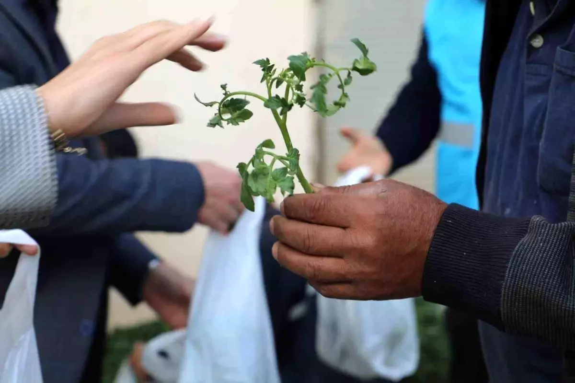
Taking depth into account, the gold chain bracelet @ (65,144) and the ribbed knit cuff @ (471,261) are 16 in apart.
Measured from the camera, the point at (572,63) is 35 in away.
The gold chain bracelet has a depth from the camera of 34 in.
